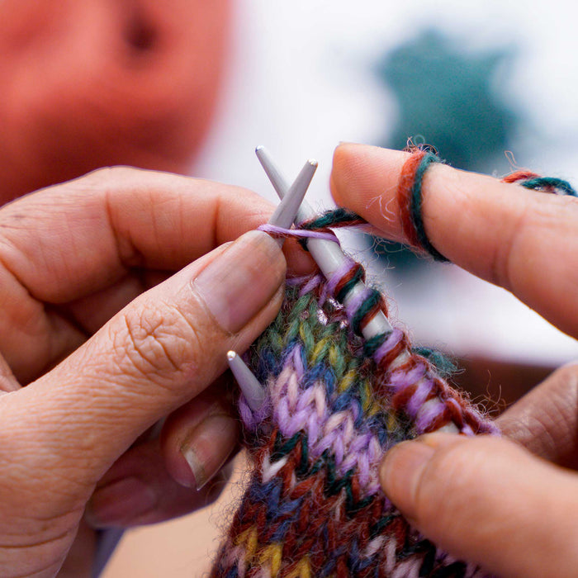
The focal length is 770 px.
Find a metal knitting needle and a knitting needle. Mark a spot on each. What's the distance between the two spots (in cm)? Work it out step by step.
Metal knitting needle: pixel (332, 260), depth ≈ 17.1 cm
Knitting needle: pixel (234, 362), depth ≈ 16.1 cm
Difference across the image ≈ 3.0 cm
Depth difference = 17.1 − 16.1 = 1.0 cm
Total distance = √(difference across the image² + depth difference²) = √(3.0² + 1.0²) = 3.2 cm
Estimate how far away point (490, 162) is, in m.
0.246
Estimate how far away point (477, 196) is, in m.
0.162
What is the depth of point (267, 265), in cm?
16.8
